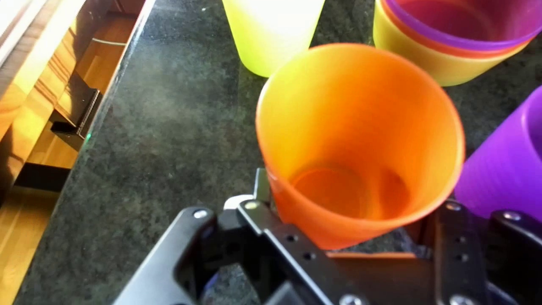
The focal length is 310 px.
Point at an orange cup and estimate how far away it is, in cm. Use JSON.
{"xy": [360, 129], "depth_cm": 17.0}
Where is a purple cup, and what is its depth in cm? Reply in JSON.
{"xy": [499, 184], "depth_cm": 16.2}
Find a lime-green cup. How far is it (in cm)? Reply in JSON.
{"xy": [272, 23], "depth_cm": 19.6}
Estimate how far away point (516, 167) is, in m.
0.150
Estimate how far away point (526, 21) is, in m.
0.225
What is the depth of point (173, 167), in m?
0.224
